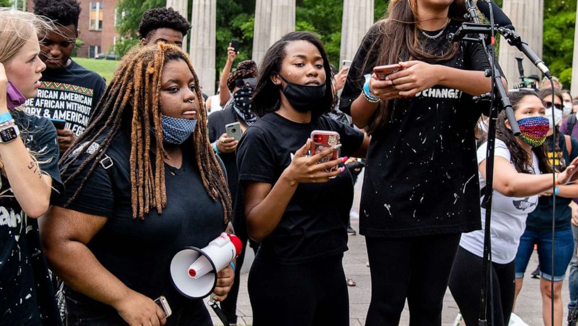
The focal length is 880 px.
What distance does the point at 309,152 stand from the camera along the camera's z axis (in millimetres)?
3660

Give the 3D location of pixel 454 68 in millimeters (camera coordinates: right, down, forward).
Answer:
(759, -432, 4015)

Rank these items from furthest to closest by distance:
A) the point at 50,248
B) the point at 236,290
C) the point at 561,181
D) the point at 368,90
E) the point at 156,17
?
the point at 236,290 > the point at 156,17 > the point at 561,181 > the point at 368,90 > the point at 50,248

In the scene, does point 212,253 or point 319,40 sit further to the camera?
point 319,40

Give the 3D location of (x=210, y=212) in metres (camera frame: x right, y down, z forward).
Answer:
(-0.31, 0.20, 3.58)

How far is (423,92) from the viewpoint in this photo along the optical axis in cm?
420

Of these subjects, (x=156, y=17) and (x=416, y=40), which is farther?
(x=156, y=17)

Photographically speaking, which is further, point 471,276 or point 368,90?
point 471,276

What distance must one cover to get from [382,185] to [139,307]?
1.41 meters

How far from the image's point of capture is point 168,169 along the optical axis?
3.58 metres

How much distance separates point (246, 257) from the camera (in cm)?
925

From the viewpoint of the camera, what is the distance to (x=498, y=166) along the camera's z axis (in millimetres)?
5148

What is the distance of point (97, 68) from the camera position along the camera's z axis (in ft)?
193

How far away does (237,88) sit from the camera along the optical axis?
8.00m

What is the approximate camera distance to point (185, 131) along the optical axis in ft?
11.8

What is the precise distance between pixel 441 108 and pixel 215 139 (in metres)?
4.02

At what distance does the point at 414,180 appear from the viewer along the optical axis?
13.8ft

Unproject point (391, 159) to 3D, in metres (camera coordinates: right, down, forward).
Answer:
(0.49, -0.02, 4.23)

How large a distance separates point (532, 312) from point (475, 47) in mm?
5018

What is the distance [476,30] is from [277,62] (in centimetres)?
106

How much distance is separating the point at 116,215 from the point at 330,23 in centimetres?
4298

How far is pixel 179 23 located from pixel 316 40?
87.4 inches

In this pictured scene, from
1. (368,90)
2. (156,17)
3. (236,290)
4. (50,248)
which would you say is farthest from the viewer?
(236,290)
